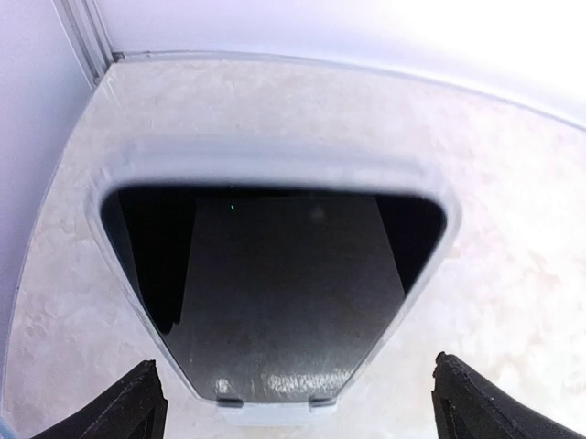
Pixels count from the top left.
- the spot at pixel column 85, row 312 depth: 19 centimeters
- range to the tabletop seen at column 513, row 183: 27 centimeters
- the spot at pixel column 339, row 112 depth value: 28 centimeters
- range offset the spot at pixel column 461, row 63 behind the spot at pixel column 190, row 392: 14 centimeters
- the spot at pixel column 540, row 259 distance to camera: 24 centimeters
